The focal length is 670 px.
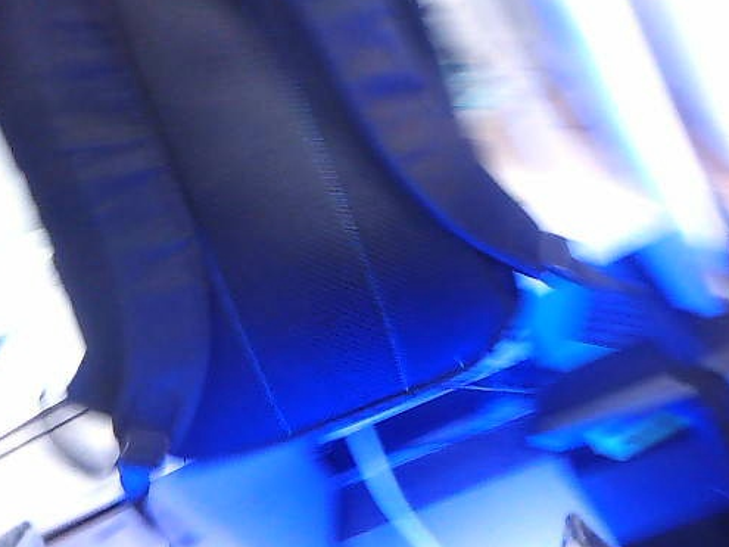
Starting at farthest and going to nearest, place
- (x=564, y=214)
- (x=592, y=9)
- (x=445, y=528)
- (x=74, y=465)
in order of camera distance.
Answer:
(x=445, y=528)
(x=74, y=465)
(x=564, y=214)
(x=592, y=9)

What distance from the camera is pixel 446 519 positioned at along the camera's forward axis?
141.8 centimetres

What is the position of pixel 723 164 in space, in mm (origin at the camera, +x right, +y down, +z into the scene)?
(320, -97, 597)

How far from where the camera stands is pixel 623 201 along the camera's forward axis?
0.616 m

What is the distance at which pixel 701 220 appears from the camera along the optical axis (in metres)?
0.570

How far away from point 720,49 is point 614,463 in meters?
0.481

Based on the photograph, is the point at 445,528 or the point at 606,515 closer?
the point at 606,515

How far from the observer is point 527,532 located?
1.283 meters

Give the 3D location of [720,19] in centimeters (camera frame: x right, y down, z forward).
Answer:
(26.5, -18.9, 49.7)

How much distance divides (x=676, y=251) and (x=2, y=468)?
89.7 centimetres

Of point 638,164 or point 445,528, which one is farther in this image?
point 445,528

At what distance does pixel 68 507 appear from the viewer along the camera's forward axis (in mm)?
775

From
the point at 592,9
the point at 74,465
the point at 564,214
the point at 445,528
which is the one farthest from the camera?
the point at 445,528

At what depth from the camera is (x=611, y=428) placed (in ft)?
1.893

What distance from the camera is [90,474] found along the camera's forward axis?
79.2 centimetres

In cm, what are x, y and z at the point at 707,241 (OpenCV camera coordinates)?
(29.6, -2.8, 57.9)

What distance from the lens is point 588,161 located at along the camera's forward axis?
67.1 centimetres

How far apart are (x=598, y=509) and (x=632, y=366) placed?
0.264 meters

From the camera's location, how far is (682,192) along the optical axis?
0.559 meters

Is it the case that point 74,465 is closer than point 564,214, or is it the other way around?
point 564,214

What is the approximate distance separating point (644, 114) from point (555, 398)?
25.7 cm

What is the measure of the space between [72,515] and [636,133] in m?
0.722

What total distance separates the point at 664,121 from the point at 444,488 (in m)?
1.122
